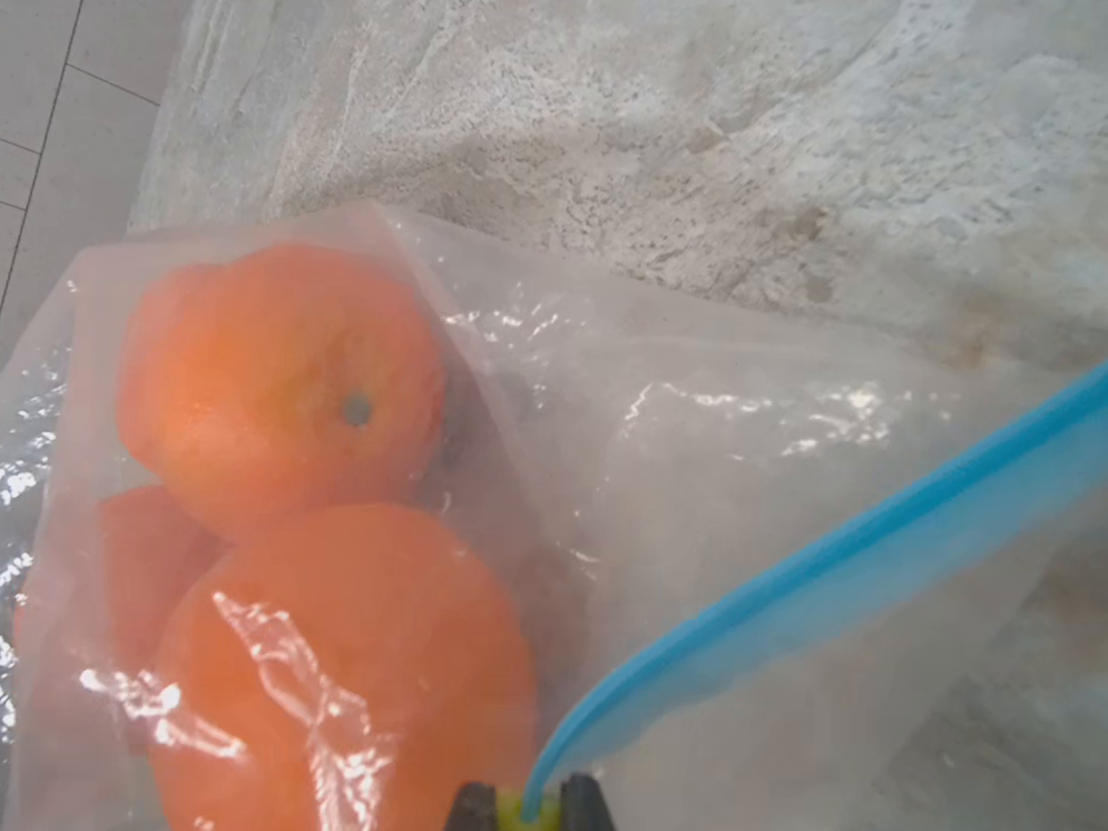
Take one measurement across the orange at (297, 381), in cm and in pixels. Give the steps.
True size ≈ 7.6 cm
Edges: (118, 426), (440, 347)
Size in pixels = √((440 - 118)² + (426 - 347)²) = 332 px
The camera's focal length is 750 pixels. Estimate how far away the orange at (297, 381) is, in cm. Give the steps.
Distance = focal length × true size / size in pixels = 750 × 7.6 / 332 = 17.2 cm
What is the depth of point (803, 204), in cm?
15.7
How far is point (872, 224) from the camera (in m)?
0.15
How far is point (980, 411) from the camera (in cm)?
12.7
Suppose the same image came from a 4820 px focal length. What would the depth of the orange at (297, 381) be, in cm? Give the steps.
Distance = focal length × true size / size in pixels = 4820 × 7.6 / 332 = 110.3 cm
